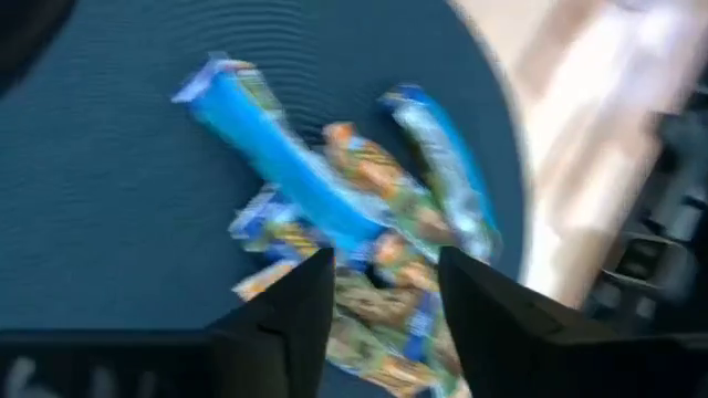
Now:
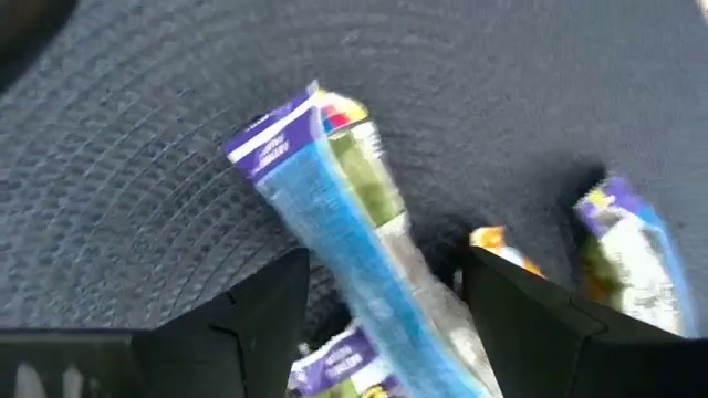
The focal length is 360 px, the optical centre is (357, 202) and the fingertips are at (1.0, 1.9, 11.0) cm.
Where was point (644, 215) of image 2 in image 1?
[424, 99]
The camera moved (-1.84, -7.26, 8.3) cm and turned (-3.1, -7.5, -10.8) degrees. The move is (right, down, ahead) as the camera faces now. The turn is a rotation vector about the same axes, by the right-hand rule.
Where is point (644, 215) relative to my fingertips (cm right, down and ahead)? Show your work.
Match in image 1: (424, 99)
Lens distortion: small
Corrected for the turn = (424, 99) rotated by (3.1, 7.5, 10.8) degrees = (497, 93)
Disparity in x = 497 - 644 = -147 px
Pixels from centre = 497 - 357 = 140 px
Depth = (focal length * move right - pixels from centre * move ahead) / disparity = (360 * (-1.84) - 140 * 8.3) / (-147) = (-662.4 - 1162) / (-147) = -1824.4 / (-147) = 12.4 cm
Right of the camera ≈ 10.1 cm
Down from the camera ≈ 0.4 cm
From the fingertips = (right, down, depth) - fingertips = (10.1, 0.4, 12.4) - (1.0, 1.9, 11.0) = (9.1, -1.5, 1.4) cm
If I closed now, would that point be between the fingertips? no
